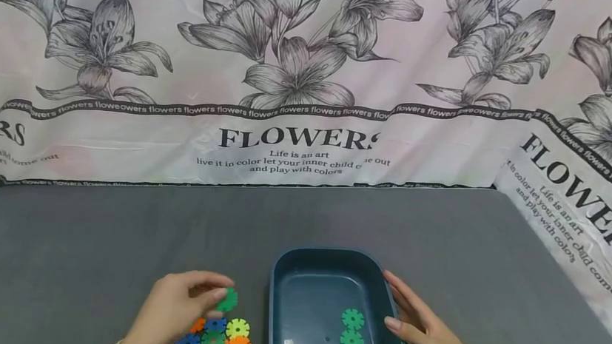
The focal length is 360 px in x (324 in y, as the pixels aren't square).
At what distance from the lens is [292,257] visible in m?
0.55

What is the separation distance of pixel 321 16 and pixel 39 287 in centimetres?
58.8

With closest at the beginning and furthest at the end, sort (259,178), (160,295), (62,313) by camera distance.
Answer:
(160,295)
(62,313)
(259,178)

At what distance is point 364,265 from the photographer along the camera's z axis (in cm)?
56.7

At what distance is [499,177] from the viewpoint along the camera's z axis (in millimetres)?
795

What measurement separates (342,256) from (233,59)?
0.37 m

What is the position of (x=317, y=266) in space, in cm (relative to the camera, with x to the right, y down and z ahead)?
(1.5, 15.8, 55.4)

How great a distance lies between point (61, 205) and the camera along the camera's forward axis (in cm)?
61.3

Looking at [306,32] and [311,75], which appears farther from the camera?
[311,75]

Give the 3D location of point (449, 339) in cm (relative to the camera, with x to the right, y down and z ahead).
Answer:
(17.5, 22.7, 47.0)

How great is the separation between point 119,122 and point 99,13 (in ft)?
0.65

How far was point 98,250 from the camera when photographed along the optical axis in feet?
1.81

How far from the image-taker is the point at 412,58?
56.2 centimetres

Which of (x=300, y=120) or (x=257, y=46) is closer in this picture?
(x=257, y=46)

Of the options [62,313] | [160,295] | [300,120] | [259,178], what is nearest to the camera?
[160,295]

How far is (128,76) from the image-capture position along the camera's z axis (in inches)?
20.37

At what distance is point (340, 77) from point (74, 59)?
392 mm

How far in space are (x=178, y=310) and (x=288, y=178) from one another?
1.242 ft

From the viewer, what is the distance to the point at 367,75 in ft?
1.90

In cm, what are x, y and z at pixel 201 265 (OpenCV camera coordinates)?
(-16.3, 16.1, 55.3)

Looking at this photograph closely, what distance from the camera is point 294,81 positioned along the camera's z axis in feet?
1.81

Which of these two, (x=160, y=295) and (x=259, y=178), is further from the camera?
(x=259, y=178)

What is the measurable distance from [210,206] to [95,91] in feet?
0.94
